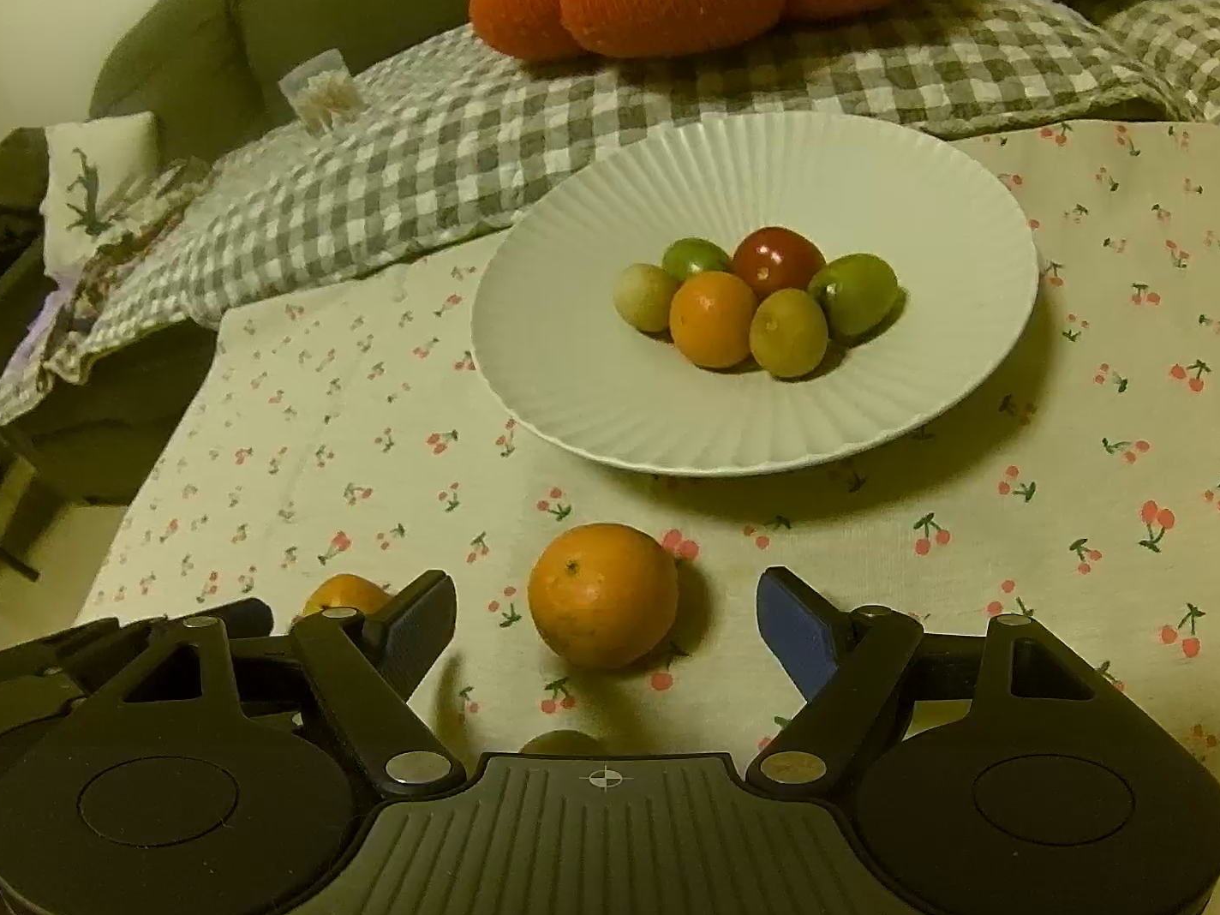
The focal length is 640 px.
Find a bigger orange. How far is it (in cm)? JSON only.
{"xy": [604, 586], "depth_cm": 15.7}
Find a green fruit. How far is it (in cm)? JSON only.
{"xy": [856, 289], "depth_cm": 19.2}
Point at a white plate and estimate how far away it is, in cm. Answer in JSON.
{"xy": [608, 393], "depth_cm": 21.2}
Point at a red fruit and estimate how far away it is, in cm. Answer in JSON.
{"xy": [775, 258], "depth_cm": 21.1}
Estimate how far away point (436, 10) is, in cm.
72.3
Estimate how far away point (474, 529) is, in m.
0.227
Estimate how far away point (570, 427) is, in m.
0.187
